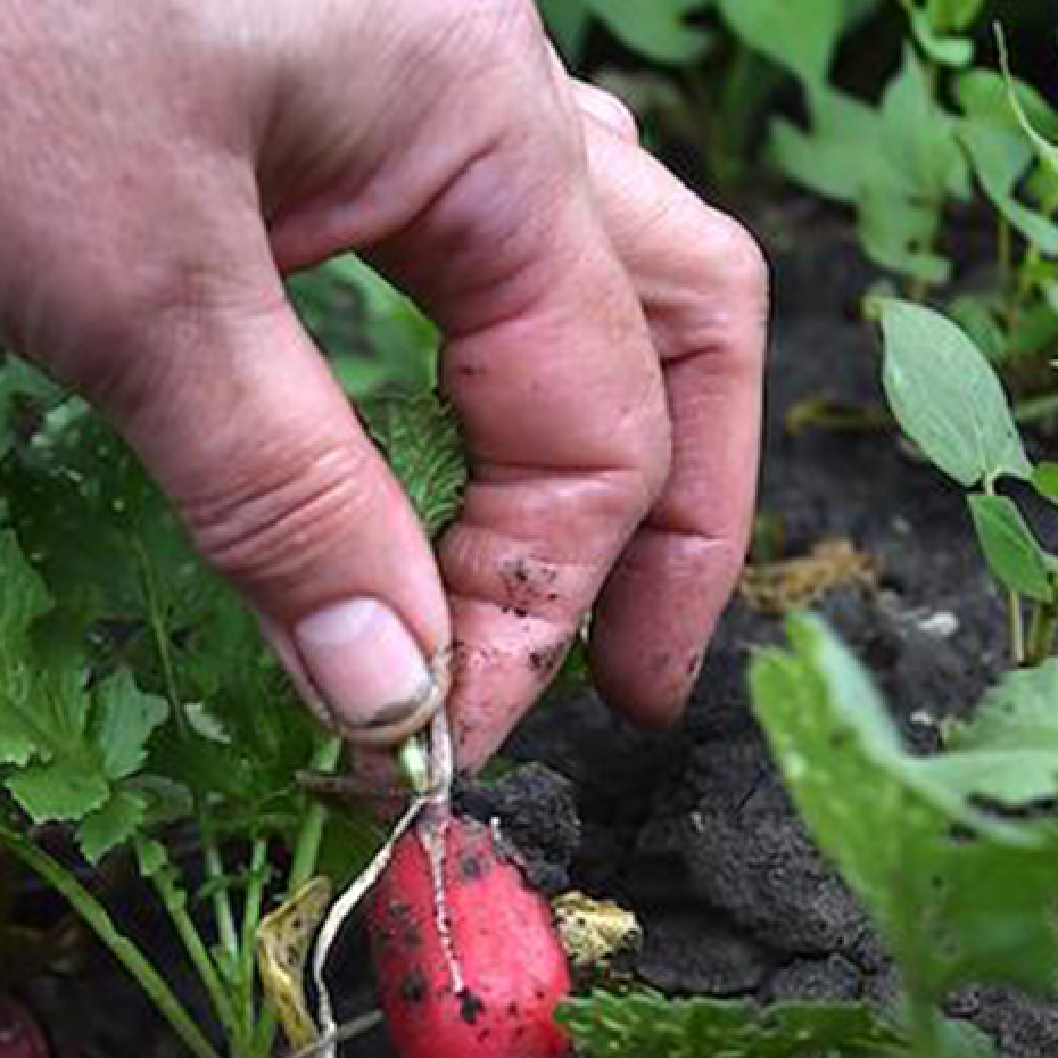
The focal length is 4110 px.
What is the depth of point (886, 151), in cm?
81.7
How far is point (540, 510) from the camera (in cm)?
63.8
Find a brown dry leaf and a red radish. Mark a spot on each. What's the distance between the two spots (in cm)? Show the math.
Brown dry leaf: pixel (290, 959), depth ≈ 63.7 cm
Red radish: pixel (467, 968), depth ≈ 61.6 cm
Gap in the image plane ≈ 2.7 cm
Depth gap = 63.7 − 61.6 = 2.1 cm
Distance = √(gap in the image plane² + depth gap²) = √(2.7² + 2.1²) = 3.4 cm
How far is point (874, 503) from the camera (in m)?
0.802
